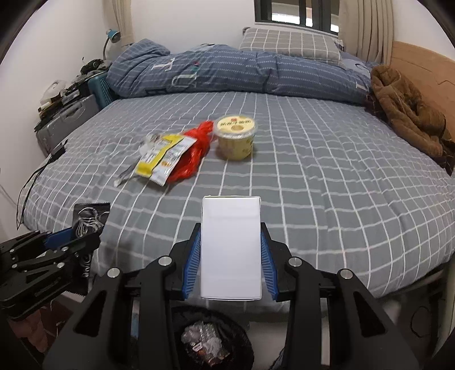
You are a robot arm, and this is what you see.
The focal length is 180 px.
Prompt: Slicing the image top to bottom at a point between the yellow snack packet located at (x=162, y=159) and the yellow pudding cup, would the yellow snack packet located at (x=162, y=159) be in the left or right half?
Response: Left.

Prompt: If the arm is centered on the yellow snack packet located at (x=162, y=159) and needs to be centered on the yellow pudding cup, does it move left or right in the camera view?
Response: Right.

